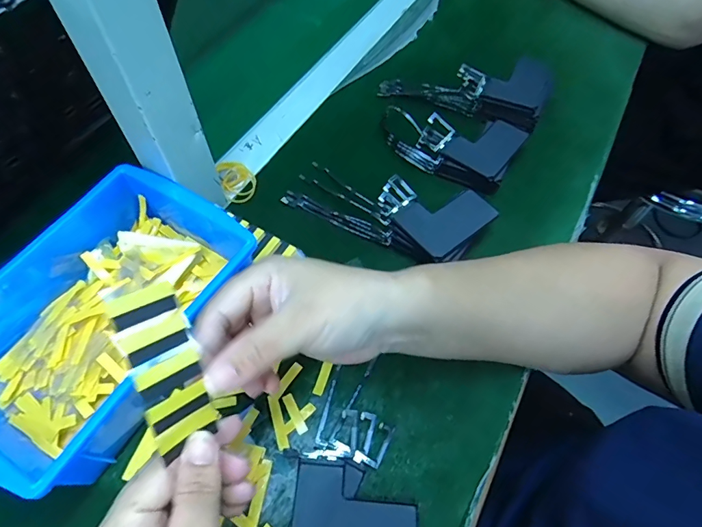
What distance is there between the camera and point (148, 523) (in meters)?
0.181

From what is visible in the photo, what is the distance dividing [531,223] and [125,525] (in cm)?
41.0

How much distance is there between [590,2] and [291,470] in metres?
0.754

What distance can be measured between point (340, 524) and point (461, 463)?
9.0cm

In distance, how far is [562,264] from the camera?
29.4cm

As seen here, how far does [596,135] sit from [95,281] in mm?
508

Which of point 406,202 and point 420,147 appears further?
point 420,147

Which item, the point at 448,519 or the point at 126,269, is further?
the point at 126,269

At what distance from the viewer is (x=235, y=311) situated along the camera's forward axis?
22.6 cm

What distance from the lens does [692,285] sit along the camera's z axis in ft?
0.900

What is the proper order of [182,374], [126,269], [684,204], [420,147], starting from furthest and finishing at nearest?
[684,204] > [420,147] > [126,269] > [182,374]

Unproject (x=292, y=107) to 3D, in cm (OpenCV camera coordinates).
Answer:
(-6.5, -17.4, 47.2)

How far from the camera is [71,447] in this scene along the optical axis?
24.4cm

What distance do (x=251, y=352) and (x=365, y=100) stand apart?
382mm

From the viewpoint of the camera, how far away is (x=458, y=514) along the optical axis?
0.895 feet

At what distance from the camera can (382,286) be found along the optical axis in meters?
0.232

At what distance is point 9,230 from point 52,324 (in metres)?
0.148

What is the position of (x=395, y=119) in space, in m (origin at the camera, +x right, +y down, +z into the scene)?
(0.043, -0.141, 0.414)

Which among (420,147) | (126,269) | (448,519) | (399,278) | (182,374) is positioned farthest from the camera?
(420,147)

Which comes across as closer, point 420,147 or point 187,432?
point 187,432

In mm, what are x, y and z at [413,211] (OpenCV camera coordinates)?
(54, -44, 365)

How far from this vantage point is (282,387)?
12.26 inches

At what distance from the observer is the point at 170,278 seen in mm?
325
